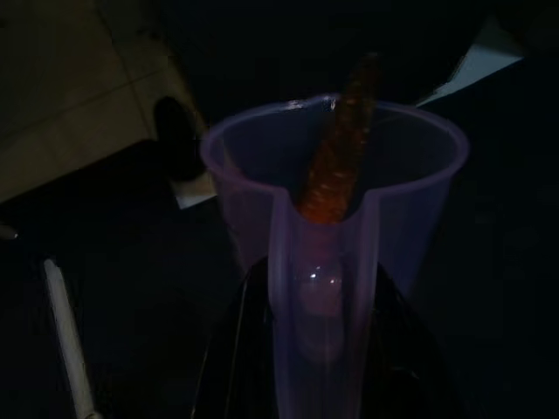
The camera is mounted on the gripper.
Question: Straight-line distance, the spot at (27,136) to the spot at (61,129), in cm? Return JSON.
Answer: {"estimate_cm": 9.2}

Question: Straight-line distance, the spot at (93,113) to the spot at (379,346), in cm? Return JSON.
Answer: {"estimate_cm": 93.7}

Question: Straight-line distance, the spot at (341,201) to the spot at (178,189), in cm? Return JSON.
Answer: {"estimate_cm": 66.0}

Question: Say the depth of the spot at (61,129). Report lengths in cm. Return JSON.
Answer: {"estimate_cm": 84.0}

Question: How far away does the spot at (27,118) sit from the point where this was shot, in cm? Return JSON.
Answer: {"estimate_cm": 86.5}

